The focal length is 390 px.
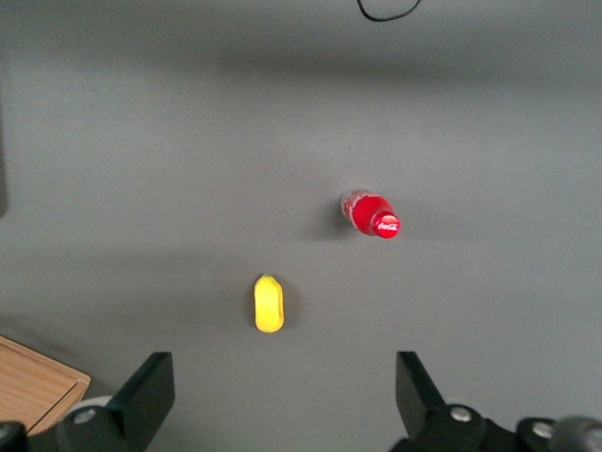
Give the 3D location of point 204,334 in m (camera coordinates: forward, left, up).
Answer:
(0.630, 0.155, -0.175)

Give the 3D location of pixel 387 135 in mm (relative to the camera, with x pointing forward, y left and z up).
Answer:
(582, -129, 136)

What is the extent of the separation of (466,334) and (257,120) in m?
0.48

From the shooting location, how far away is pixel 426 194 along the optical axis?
598 millimetres

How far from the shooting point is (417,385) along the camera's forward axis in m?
0.12

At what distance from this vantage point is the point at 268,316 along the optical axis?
22.47 inches

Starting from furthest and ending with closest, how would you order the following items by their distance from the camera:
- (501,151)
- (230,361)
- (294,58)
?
1. (230,361)
2. (501,151)
3. (294,58)

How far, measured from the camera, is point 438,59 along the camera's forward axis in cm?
56.5

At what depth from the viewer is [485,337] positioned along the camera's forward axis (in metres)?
0.65

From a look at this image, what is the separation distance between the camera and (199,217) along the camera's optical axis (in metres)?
0.59

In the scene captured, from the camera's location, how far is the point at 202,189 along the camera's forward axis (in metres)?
0.58

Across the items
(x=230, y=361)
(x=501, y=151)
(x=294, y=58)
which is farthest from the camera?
(x=230, y=361)

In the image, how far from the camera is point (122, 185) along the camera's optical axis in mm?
579

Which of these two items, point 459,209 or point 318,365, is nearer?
point 459,209

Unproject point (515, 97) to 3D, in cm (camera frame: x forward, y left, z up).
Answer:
(57.9, -31.8, 19.1)

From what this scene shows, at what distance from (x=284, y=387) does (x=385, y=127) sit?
1.483ft

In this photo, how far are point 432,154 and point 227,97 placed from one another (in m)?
0.32

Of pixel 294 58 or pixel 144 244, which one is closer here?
pixel 294 58

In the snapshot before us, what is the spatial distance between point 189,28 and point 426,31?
334mm

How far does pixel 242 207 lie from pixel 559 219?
49.9cm

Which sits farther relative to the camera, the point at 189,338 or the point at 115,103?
the point at 189,338

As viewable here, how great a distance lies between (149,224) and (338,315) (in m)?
0.33

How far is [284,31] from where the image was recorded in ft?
1.79
